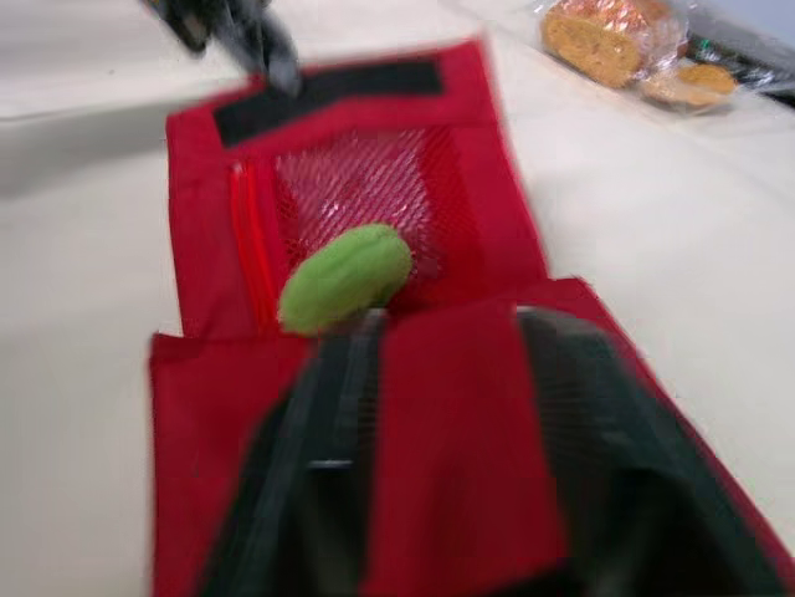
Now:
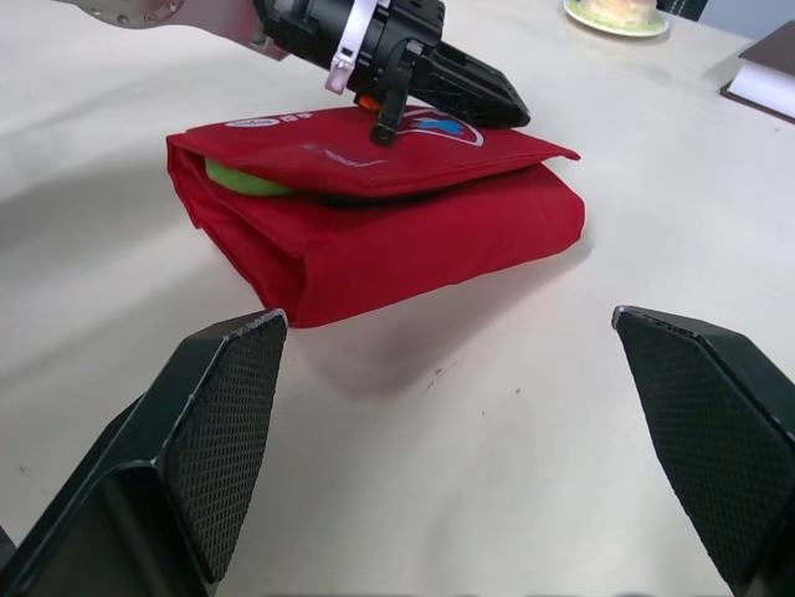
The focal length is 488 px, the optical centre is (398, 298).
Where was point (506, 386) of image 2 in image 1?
out of view
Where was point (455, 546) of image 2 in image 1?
out of view
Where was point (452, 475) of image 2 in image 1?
out of view
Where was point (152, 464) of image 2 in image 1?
on the gripper
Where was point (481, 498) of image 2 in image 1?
out of view
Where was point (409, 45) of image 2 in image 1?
moved
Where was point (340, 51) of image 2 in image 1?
moved
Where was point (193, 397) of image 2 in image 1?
on the gripper
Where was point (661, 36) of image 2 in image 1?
out of view
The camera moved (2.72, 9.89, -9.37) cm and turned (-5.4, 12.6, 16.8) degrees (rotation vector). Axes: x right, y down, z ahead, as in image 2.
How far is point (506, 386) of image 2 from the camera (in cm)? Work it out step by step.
Same point in image 1: out of view, so can't triangulate
Depth by eye ≈ 22.6 cm
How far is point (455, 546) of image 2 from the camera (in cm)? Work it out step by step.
Same point in image 1: out of view, so can't triangulate
Depth by eye ≈ 17.8 cm
